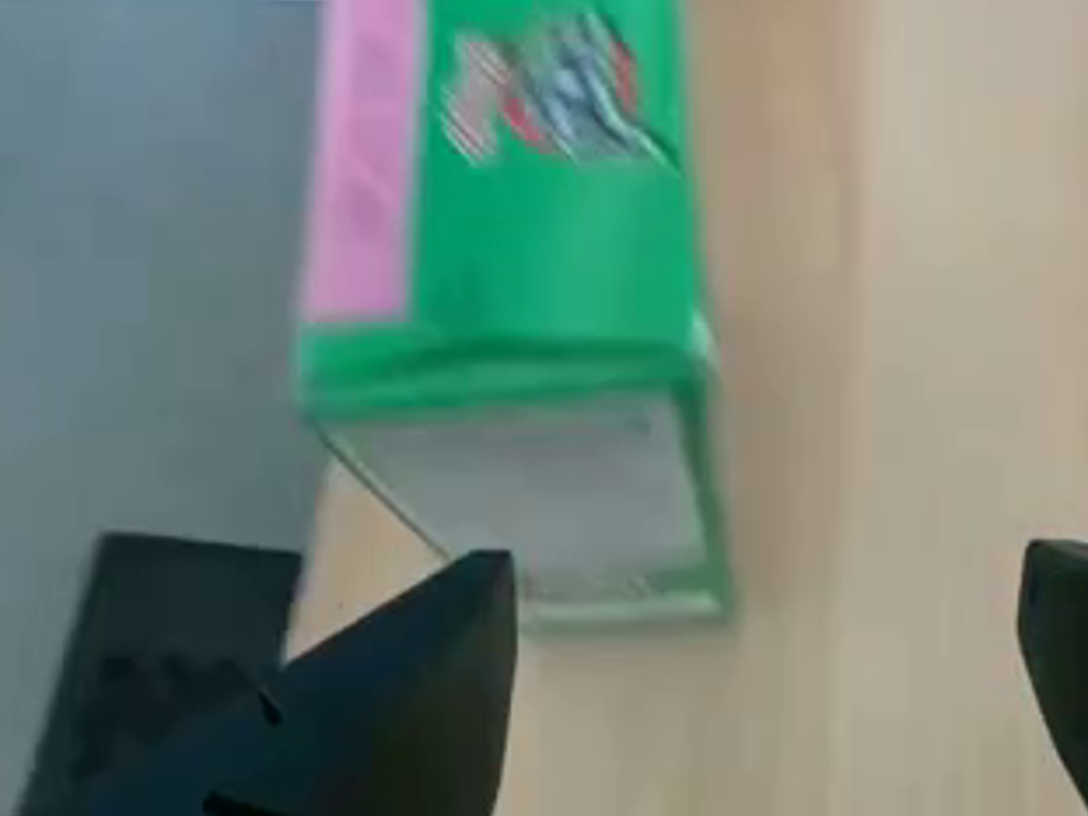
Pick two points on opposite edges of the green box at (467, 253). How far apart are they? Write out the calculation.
True size ≈ 4.1 cm
Edges: (303, 267), (701, 235)
Apparent size = √((701 - 303)² + (267 - 235)²) = 399 px
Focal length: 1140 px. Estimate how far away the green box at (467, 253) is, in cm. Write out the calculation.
Depth = focal length · true size / apparent size = 1140 · 4.1 / 399 = 11.7 cm
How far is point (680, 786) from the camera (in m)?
0.209
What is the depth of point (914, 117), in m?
0.258
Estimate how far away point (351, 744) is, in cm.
6.7
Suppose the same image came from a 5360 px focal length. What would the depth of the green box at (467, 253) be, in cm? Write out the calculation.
Depth = focal length · true size / apparent size = 5360 · 4.1 / 399 = 55.1 cm
